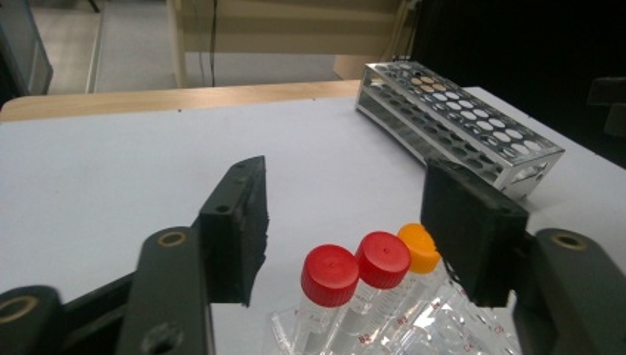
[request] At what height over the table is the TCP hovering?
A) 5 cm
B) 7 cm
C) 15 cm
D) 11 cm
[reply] C
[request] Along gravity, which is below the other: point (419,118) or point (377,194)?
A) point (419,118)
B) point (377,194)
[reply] B
